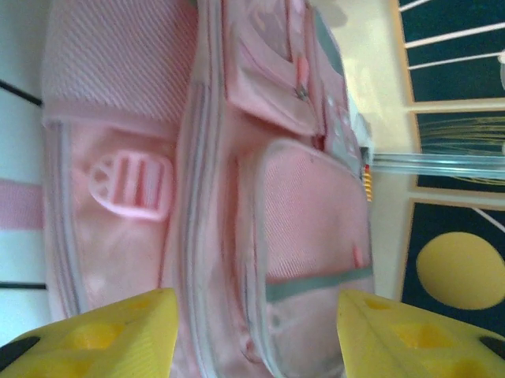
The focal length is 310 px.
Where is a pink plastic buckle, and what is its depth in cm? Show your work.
Pixel: (130, 181)
Opposite edges: (89, 177), (172, 189)
Size in pixels = √((172 - 89)² + (189 - 177)²) = 84 px
True size ≈ 4.2 cm
Distance from the camera = focal length · true size / size in pixels = 310 · 4.2 / 84 = 15.5 cm
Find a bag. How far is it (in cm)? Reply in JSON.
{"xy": [203, 159], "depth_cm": 16.7}
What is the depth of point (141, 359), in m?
0.07
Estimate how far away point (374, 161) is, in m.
0.87
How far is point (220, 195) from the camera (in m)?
0.17
